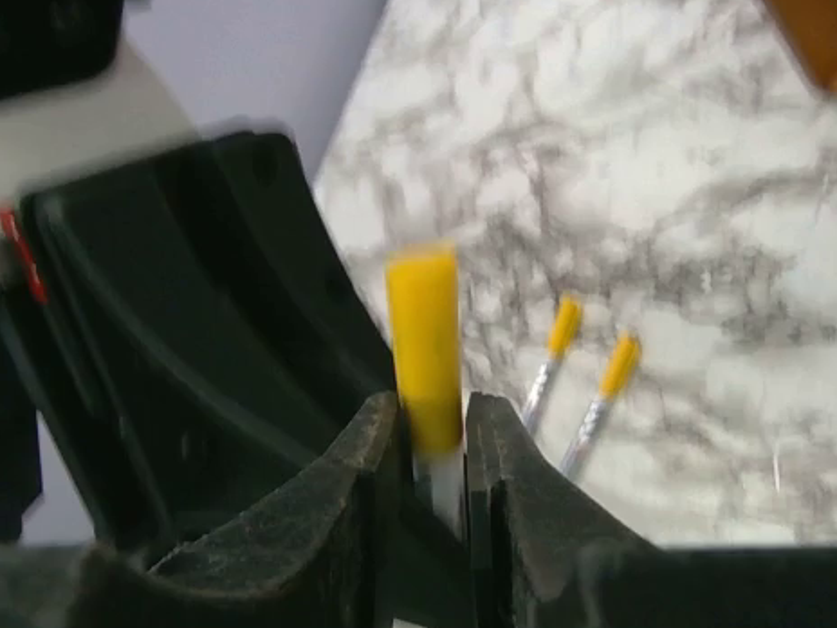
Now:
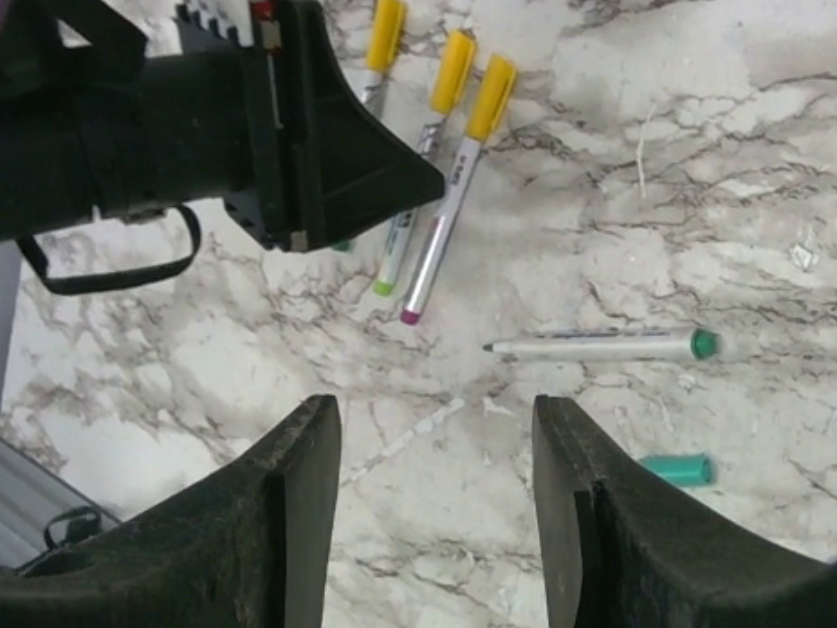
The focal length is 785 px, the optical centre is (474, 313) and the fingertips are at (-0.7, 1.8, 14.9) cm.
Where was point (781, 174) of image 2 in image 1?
out of view
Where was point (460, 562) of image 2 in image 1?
out of view
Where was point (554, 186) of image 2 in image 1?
[700, 478]
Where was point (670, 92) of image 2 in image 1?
[804, 412]
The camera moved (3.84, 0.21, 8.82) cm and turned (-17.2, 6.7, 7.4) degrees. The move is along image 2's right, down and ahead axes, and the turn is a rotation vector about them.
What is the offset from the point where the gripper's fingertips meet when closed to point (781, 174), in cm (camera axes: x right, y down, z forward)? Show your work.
Same point in image 1: out of view, so can't triangulate
Estimated depth ~ 31.0 cm
Right of the camera = (x - centre x) * depth / focal length = (781 - 474) * 31.0 / 785 = 12.1 cm
Down from the camera = (y - centre y) * depth / focal length = (174 - 313) * 31.0 / 785 = -5.5 cm
From the fingertips = (right, down, depth) - fingertips = (12.1, -5.5, 31.0) - (-0.7, 1.8, 14.9) = (12.8, -7.3, 16.1) cm
Is that point where the fingertips would close? no
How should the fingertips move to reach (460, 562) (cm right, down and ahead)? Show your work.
Same point in image 1: out of view, so can't triangulate
Estimated depth ~ 39.3 cm
Right of the camera = (x - centre x) * depth / focal length = (460 - 474) * 39.3 / 785 = -0.7 cm
Down from the camera = (y - centre y) * depth / focal length = (562 - 313) * 39.3 / 785 = 12.5 cm
From the fingertips = (right, down, depth) - fingertips = (-0.7, 12.5, 39.3) - (-0.7, 1.8, 14.9) = (0.0, 10.7, 24.4) cm
Is that point where the fingertips would close? no
